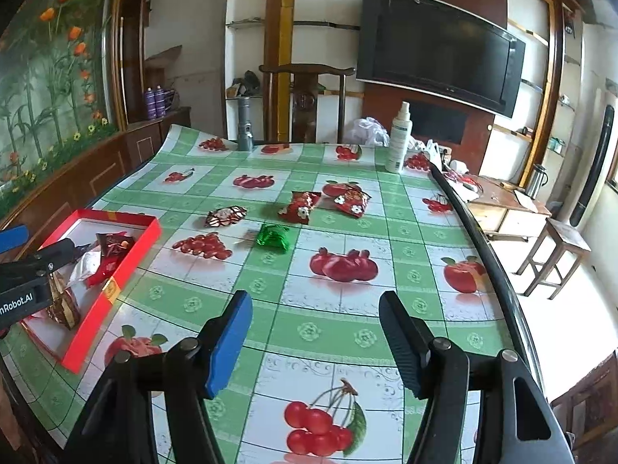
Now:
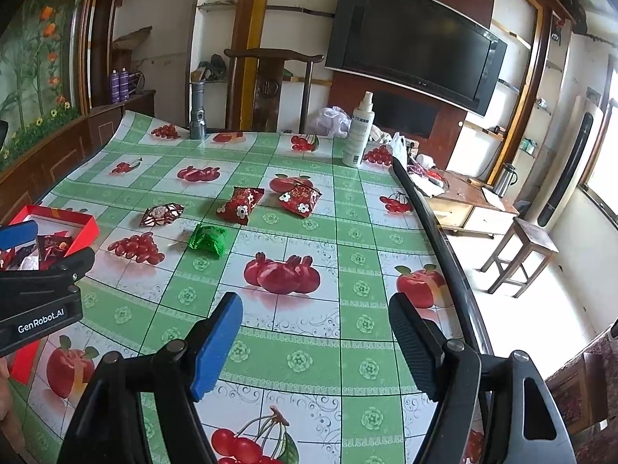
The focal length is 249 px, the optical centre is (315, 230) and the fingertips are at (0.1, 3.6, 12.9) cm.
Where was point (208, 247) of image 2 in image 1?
[276, 243]
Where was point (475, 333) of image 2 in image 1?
[515, 317]
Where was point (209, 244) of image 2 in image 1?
[276, 240]
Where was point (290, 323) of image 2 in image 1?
[355, 305]
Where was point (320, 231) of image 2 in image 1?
[373, 229]
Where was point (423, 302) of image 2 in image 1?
[467, 288]
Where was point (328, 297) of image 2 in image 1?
[386, 284]
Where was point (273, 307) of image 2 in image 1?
[339, 293]
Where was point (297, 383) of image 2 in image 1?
[364, 357]
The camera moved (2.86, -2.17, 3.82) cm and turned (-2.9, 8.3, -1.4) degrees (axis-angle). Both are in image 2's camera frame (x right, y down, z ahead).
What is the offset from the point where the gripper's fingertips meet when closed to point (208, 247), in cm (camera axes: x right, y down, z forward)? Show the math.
Match in image 1: (276, 243)
Lens distortion: too large to triangulate
Depth: about 28.3 cm
Right of the camera: about -13.0 cm
Down from the camera: about 2.1 cm
Offset = (right, down, depth) - fingertips = (-13.0, 2.1, 28.3) - (0.1, 3.6, 12.9) = (-13.1, -1.5, 15.4) cm
Would the fingertips close on that exact spot? no
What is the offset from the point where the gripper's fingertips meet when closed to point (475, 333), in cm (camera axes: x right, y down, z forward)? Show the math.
Match in image 1: (515, 317)
Lens distortion: significant, but it mostly cancels in the depth
With the camera's turn undone = (515, 317) rotated by (2.9, -8.3, 1.4) degrees = (457, 300)
Shift in y = 300 - 333 = -33 px
Pixels from centre = 300 - 230 = 70 px
Depth = (focal length * move down - pixels from centre * move ahead) / shift = (249 * (-2.17) - 70 * 3.82) / (-33) = (-540.33 - 267.4) / (-33) = -807.73 / (-33) = 24.5 cm
Right of the camera: about 20.2 cm
Down from the camera: about 13.0 cm
Offset = (right, down, depth) - fingertips = (20.2, 13.0, 24.5) - (0.1, 3.6, 12.9) = (20.1, 9.4, 11.6) cm
Would the fingertips close on that exact spot? no
